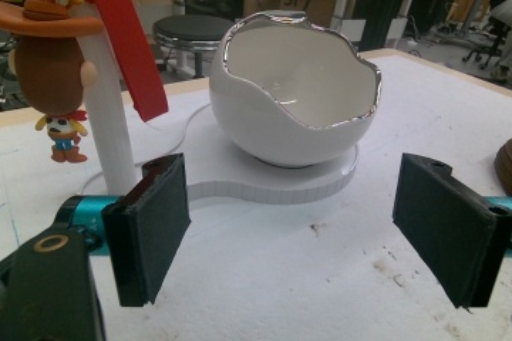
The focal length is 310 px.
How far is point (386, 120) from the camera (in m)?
0.383
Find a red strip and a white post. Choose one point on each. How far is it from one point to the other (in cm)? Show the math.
Red strip: at (134, 57), depth ≈ 14.5 cm
White post: at (108, 121), depth ≈ 17.6 cm
Offset in the image plane ≈ 3.8 cm
Depth offset = 17.6 − 14.5 = 3.1 cm
Straight-line distance = √(offset in the image plane² + depth offset²) = √(3.8² + 3.1²) = 4.9 cm
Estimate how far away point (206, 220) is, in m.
0.220
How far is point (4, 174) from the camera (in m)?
0.233
